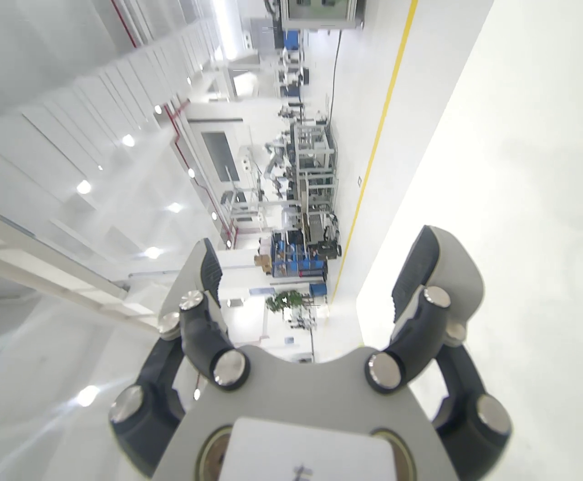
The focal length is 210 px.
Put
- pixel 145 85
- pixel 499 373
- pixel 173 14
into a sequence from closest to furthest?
pixel 499 373 < pixel 145 85 < pixel 173 14

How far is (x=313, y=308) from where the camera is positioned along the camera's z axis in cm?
612.3

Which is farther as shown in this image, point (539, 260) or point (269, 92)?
point (269, 92)

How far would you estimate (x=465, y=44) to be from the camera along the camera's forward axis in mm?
1063

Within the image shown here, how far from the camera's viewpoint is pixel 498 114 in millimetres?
223

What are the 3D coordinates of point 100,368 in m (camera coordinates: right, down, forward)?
(-3.819, 2.630, 3.712)

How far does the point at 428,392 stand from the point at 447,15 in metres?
1.790

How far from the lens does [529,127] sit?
0.633 ft

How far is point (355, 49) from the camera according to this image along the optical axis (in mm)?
2636

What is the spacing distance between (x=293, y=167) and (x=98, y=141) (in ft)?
10.080

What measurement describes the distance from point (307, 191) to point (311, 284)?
9.055 ft

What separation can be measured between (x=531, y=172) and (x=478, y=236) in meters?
0.089

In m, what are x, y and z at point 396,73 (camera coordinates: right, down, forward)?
(0.756, -1.305, 1.743)

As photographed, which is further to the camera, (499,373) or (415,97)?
(415,97)

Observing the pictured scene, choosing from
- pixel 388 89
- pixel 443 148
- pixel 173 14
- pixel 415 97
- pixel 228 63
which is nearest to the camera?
pixel 443 148

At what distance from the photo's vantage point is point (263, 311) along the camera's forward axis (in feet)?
20.519

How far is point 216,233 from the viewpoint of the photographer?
665.7 cm

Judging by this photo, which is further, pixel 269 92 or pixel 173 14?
pixel 269 92

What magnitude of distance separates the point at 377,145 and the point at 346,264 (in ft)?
7.023

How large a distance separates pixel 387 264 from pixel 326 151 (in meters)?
3.622

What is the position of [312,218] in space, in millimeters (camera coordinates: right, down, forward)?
(83, -147, 4645)

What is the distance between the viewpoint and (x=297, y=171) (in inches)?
158.93

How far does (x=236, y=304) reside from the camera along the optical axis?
20.925 feet
